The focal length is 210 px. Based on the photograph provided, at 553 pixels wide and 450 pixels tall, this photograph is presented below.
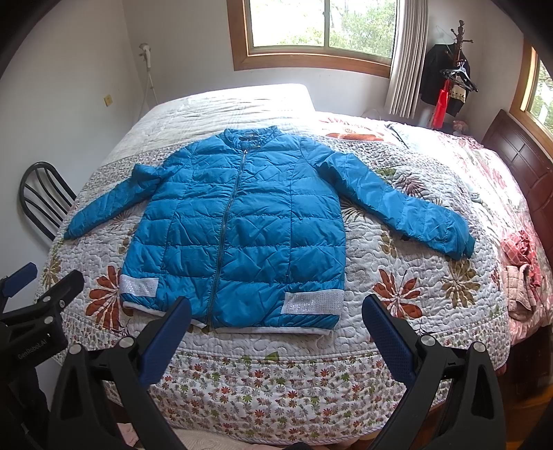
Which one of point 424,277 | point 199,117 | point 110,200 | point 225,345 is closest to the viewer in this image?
point 225,345

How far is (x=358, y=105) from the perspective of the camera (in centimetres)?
166.3

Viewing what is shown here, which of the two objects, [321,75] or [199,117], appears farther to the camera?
[321,75]

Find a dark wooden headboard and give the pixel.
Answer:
(517,166)

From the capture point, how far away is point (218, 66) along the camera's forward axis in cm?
137.5

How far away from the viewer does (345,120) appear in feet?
4.200

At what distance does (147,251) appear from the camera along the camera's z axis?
37.9 cm

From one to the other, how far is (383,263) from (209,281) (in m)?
0.329

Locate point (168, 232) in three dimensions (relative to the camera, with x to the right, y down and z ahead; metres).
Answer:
(-0.223, -0.007, 0.400)

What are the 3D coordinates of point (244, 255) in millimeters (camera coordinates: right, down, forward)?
(-55, 34, 362)

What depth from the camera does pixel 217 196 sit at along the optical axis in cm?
45.2

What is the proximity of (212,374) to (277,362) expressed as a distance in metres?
0.103

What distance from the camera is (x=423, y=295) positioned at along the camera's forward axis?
1.177ft

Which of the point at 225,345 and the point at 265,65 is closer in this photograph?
the point at 225,345

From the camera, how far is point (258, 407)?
23.0cm

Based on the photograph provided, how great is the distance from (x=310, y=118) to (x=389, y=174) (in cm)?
38.1

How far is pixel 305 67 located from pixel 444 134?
137.0cm

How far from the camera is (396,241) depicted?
419 millimetres
